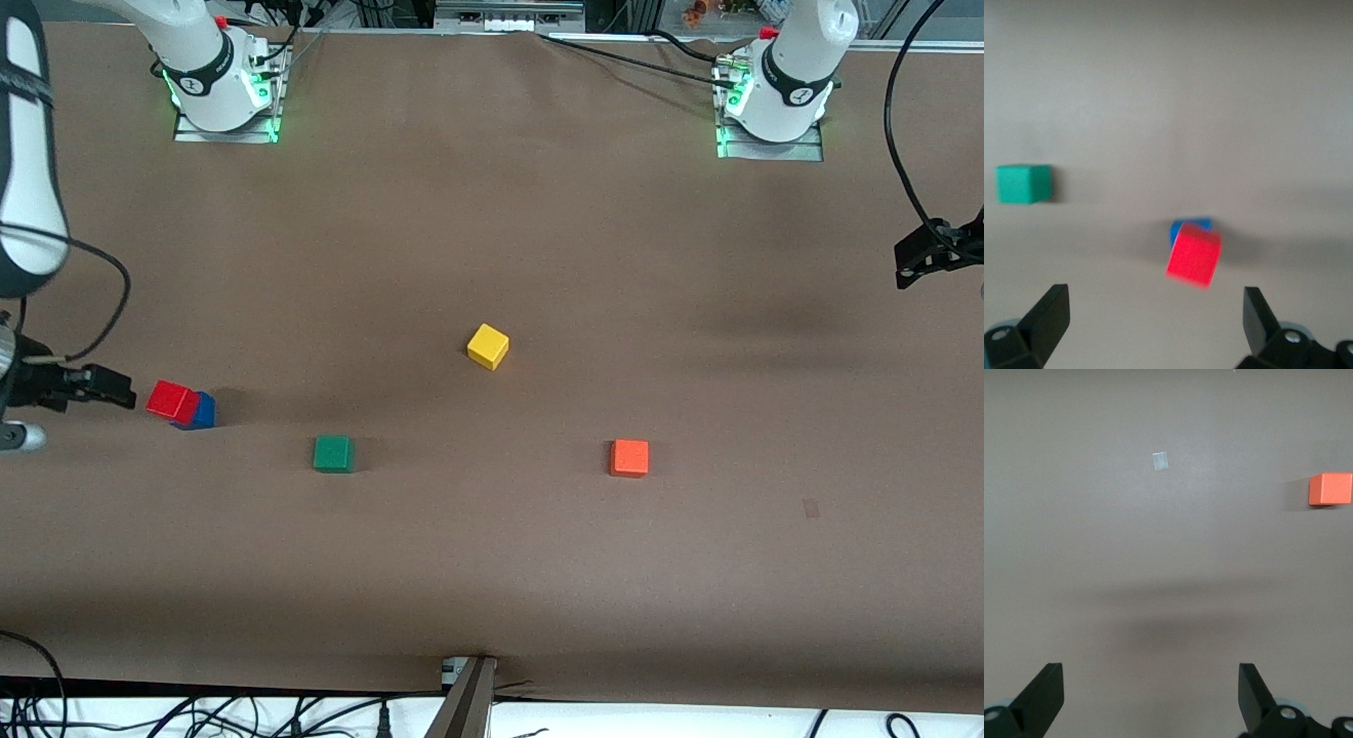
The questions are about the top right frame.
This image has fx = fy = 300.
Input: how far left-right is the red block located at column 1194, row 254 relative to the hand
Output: In the left-right direction, the red block located at column 1194, row 254 is displaced from the claw by 2.9 centimetres right.
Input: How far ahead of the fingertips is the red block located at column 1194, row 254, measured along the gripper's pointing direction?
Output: To be level with the red block located at column 1194, row 254, the gripper must still advance 15.1 centimetres.
